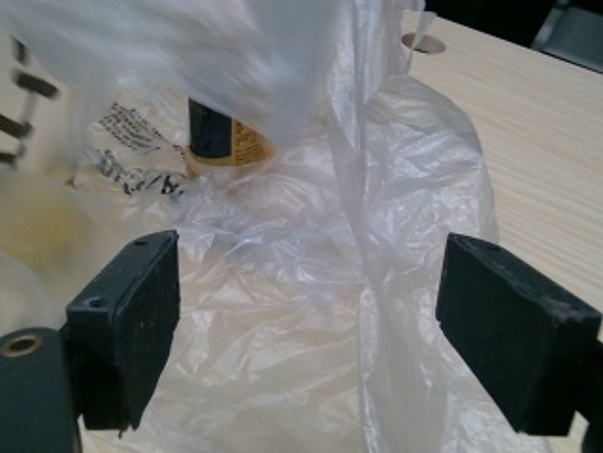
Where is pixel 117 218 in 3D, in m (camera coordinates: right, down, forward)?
(-0.112, -0.005, 0.241)

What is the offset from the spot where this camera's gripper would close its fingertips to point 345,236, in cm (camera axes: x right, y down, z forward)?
(2.5, 0.0, 12.8)

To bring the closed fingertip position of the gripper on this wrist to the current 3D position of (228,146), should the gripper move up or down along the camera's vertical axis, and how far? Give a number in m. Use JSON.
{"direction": "up", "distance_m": 0.053}

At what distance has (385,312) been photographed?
0.21 metres

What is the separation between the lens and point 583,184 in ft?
1.07

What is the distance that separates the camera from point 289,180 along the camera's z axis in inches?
10.33

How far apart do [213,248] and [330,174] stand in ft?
0.28

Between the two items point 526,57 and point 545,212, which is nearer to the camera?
point 545,212

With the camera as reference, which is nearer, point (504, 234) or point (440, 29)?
point (504, 234)

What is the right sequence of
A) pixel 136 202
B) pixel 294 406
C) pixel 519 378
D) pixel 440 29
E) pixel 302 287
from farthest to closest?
pixel 440 29, pixel 136 202, pixel 302 287, pixel 294 406, pixel 519 378

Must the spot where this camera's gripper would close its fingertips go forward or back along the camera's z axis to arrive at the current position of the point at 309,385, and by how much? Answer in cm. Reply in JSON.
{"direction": "forward", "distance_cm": 7.9}

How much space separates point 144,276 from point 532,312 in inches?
2.72

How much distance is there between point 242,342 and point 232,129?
0.12 meters

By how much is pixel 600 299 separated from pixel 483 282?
0.720 ft

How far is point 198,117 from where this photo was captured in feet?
0.76

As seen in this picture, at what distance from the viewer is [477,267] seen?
0.09 meters

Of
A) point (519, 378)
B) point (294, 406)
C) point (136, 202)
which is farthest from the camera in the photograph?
point (136, 202)

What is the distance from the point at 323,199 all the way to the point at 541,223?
0.506 ft

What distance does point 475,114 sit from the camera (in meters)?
0.37

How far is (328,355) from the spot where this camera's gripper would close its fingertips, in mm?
108

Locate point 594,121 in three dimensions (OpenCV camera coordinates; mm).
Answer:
(264, -95, 389)

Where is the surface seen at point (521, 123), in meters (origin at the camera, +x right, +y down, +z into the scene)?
(0.190, -0.090, 0.371)

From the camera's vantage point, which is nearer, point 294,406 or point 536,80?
point 294,406

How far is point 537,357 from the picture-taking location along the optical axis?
72 mm

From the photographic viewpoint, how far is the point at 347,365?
0.20m

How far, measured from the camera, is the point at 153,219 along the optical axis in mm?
238

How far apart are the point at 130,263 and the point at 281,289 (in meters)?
0.15
